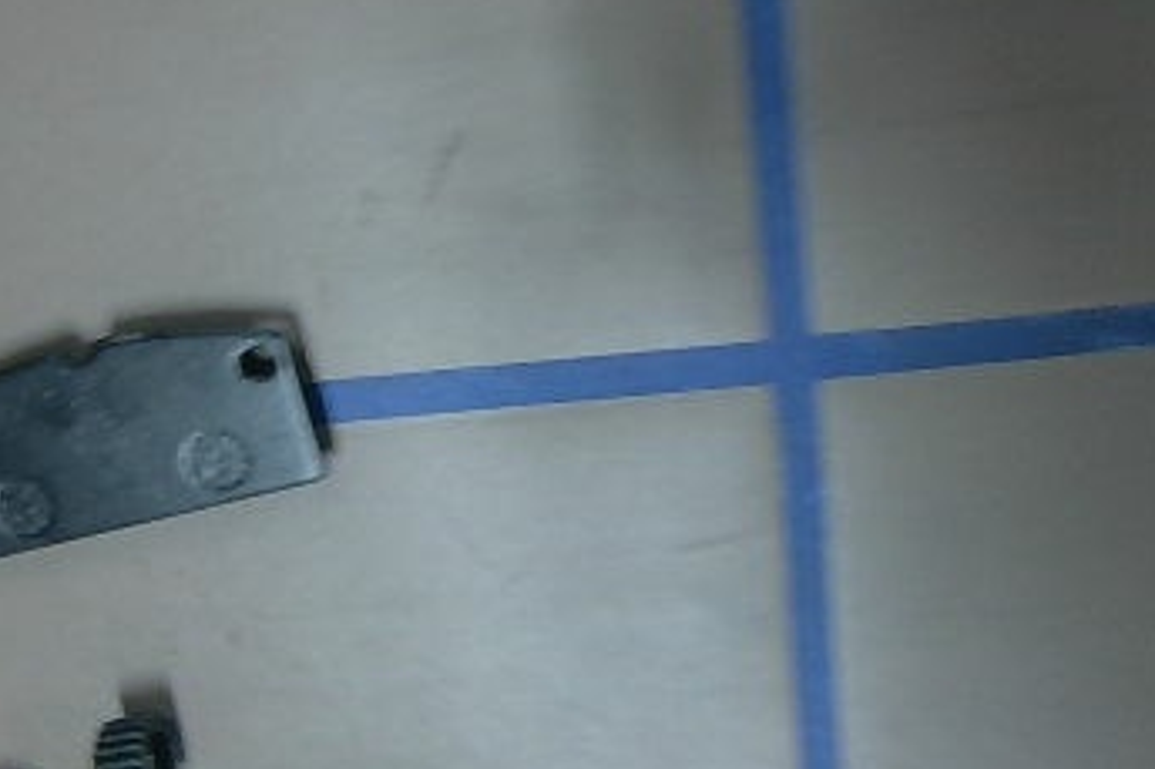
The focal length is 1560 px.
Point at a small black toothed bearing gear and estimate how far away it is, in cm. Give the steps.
Pixel: (139, 747)
Endpoints: (95, 763), (179, 763)
Size in the image = 179 - 95 = 84 px
Actual size ≈ 1.9 cm
Distance = focal length × actual size / size in the image = 1560 × 1.9 / 84 = 35.3 cm
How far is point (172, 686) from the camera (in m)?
0.362
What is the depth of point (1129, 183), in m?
0.328
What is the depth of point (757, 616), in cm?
35.4
